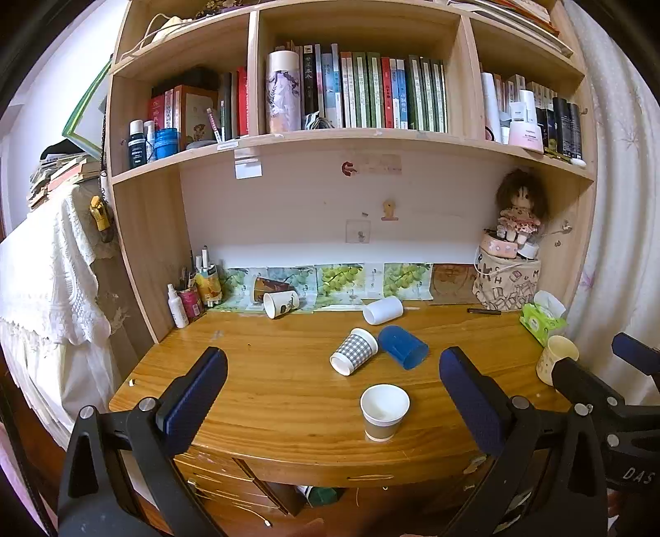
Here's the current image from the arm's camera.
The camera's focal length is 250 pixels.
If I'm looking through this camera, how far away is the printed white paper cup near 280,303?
26.2 inches

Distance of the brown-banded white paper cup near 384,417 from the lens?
12.6 inches

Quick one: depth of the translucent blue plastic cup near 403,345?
18.8 inches

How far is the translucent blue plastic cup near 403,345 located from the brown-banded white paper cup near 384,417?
7.2 inches

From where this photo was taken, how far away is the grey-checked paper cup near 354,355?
18.5 inches

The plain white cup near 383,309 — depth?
24.5 inches

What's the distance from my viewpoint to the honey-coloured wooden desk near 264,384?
18.2 inches

